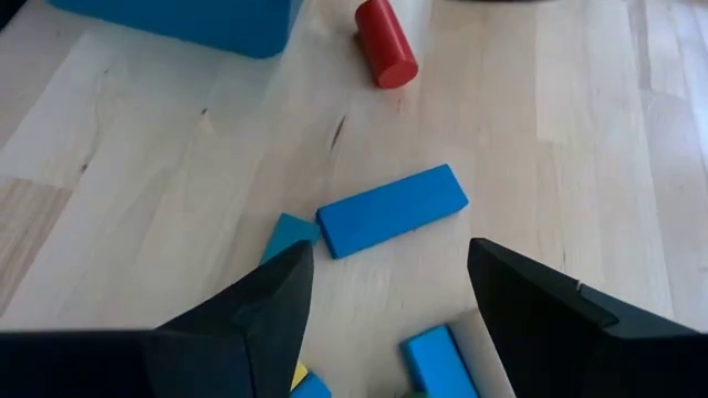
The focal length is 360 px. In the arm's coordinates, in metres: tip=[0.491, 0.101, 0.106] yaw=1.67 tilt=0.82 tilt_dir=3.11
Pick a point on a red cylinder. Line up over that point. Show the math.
Red cylinder: at (389, 56)
Going straight down, the gripper lands at: (345, 311)
Error right in the picture ≈ 0.024 m
Error up in the picture ≈ 0.164 m
Picture right, in the arm's axes = (cos(yaw), sin(yaw)) = (cos(1.67), sin(1.67)) = (-0.099, 0.995)
Picture up, in the arm's axes = (-sin(yaw), cos(yaw)) = (-0.995, -0.099)
Move = error right × picture right + error up × picture up = 0.024 × (-0.099, 0.995) + 0.164 × (-0.995, -0.099) = (-0.166, 0.008) m
New position = tip + move = (0.491, 0.101) + (-0.166, 0.008) = (0.325, 0.109) m
Length of the move = √((-0.166)² + 0.008²) = 0.166 m
Lined up to begin with (within 0.02 m)? 0.166 ≥ 0.02, so no
